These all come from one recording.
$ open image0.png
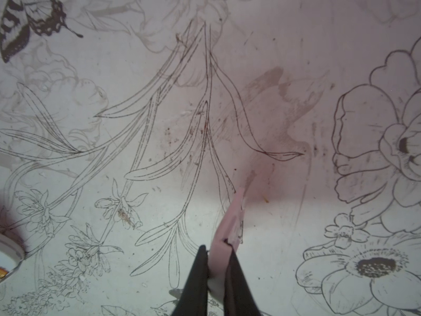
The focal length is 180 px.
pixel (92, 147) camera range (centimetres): 13.3
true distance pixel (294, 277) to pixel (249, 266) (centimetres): 3.2
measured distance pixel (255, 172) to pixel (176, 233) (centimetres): 7.4
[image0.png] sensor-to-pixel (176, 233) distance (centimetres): 13.7
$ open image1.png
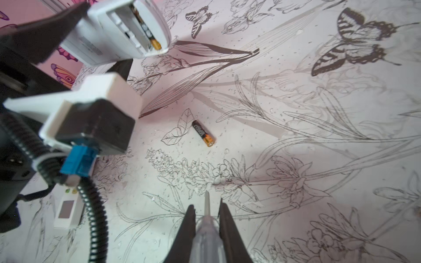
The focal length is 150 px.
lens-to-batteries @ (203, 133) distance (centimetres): 20.1
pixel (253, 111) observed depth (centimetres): 18.4
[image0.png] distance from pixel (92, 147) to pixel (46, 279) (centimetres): 13.8
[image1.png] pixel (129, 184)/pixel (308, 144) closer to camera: pixel (308, 144)
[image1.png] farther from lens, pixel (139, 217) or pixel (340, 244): pixel (139, 217)
